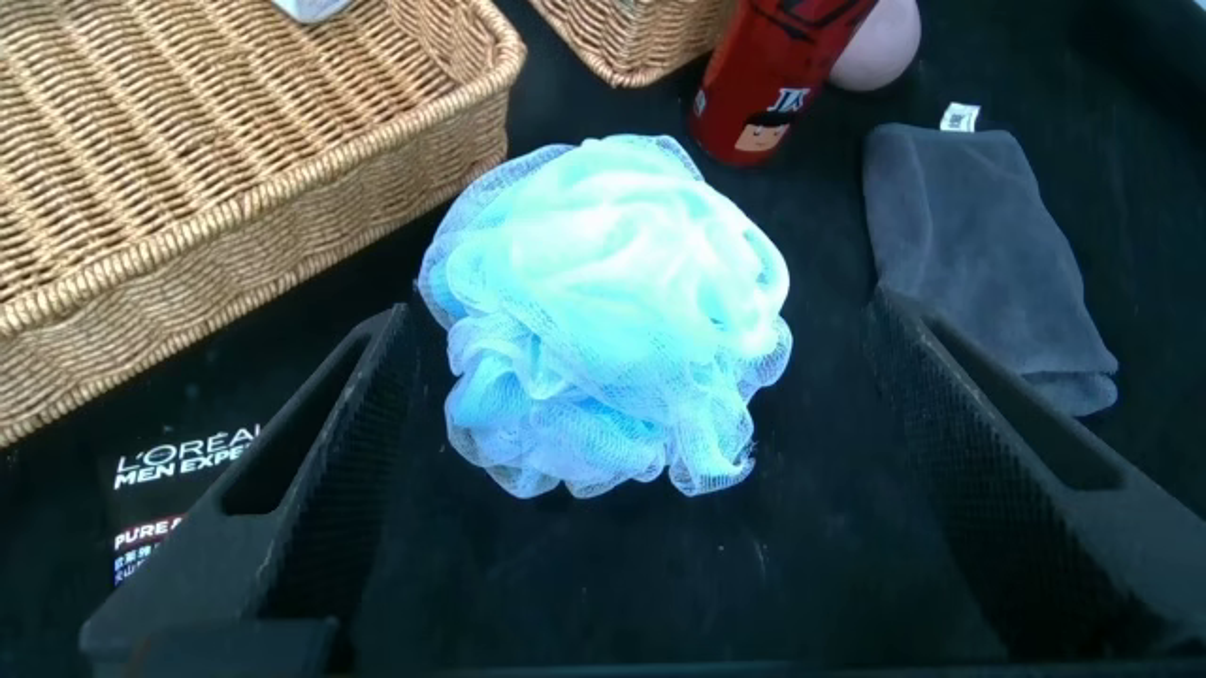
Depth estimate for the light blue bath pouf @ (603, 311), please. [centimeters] 19.2 cm
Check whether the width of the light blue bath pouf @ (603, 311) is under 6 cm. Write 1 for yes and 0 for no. 0
